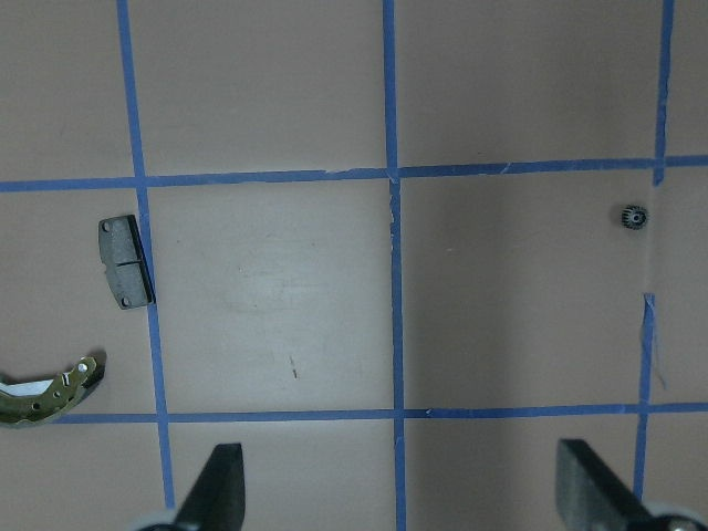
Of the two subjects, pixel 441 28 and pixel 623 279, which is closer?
pixel 441 28

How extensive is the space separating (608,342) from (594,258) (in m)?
0.085

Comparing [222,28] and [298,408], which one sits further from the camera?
[298,408]

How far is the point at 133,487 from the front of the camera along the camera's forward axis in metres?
0.539

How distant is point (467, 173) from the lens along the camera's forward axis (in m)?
0.476

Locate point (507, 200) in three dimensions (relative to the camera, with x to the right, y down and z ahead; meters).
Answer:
(0.140, -0.062, 0.479)

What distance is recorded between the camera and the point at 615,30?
1.483 ft

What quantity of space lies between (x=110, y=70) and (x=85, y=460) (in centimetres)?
39.4

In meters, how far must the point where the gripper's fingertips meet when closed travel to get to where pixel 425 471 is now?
0.400

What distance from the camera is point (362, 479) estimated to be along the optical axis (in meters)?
0.529

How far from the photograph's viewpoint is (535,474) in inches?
20.56

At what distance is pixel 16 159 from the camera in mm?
488

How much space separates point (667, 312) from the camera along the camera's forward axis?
49.1cm

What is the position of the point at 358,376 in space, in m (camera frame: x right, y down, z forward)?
(0.002, 0.109, 0.512)

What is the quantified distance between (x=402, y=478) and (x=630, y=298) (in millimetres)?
287

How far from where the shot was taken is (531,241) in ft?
1.590

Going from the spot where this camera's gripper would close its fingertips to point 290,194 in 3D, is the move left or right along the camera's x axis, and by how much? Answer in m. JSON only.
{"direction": "left", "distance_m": 0.075}

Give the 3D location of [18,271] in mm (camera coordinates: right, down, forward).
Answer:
(-334, 4, 505)

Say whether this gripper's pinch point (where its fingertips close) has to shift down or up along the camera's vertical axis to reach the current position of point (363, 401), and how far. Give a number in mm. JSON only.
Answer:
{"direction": "down", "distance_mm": 77}

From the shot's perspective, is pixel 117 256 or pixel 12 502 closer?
pixel 117 256

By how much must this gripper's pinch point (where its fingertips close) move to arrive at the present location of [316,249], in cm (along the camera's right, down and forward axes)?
(-5.1, -7.5, 33.2)

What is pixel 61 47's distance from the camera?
47.0cm

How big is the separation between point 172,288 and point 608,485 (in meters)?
0.455

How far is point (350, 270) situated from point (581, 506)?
14.81 inches

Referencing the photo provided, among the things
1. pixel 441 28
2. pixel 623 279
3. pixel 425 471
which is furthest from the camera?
pixel 425 471

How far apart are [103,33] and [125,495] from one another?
0.460m

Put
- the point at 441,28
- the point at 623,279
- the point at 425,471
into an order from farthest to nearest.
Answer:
the point at 425,471 → the point at 623,279 → the point at 441,28
